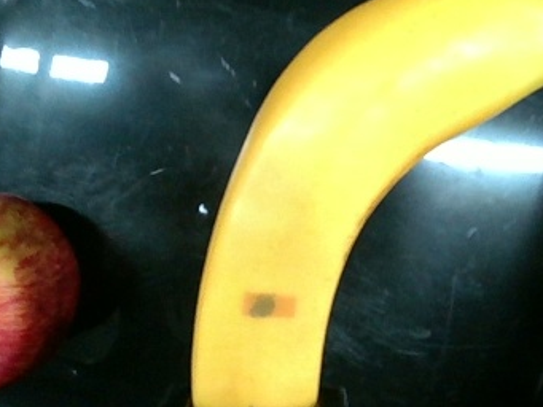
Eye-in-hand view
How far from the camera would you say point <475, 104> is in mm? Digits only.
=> 133
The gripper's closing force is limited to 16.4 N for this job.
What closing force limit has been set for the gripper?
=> 16.4 N
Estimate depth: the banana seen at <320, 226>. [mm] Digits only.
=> 133
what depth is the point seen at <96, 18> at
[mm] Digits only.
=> 244
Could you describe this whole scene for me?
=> A large, curved yellow banana runs from the bottom middle up to the top right, with a small orange-brown rectangular mark and a dark spot near its lower end. A red and yellow round fruit is cut off by the left edge. They rest on a glossy black surface with bright light reflections and a few scuffs.
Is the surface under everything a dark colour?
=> Yes, the surface is black or very dark.
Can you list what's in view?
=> I can see a yellow banana-like object and part of a round red and yellow fruit that looks like an apple, both on a dark, shiny surface.
